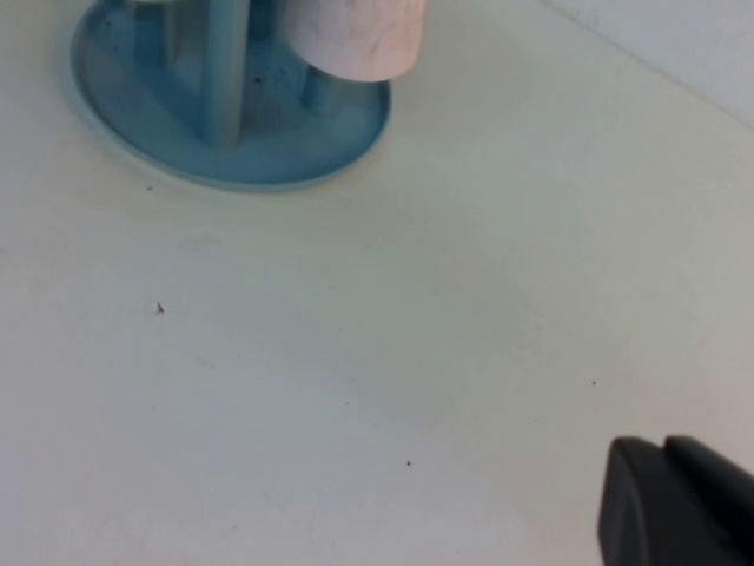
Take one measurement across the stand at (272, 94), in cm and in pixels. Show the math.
Actual size ≈ 18.9 cm
Edges: (78, 94), (390, 94)
Size in pixels = 390 - 78 = 312 px
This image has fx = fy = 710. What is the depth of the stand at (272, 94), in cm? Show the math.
Distance from the camera = focal length * actual size / size in pixels = 710 * 18.9 / 312 = 43.0 cm
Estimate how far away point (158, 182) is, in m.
0.388
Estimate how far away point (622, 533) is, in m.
0.105
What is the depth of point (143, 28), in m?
0.414
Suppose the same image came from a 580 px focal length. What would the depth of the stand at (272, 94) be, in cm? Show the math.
Distance from the camera = focal length * actual size / size in pixels = 580 * 18.9 / 312 = 35.1 cm
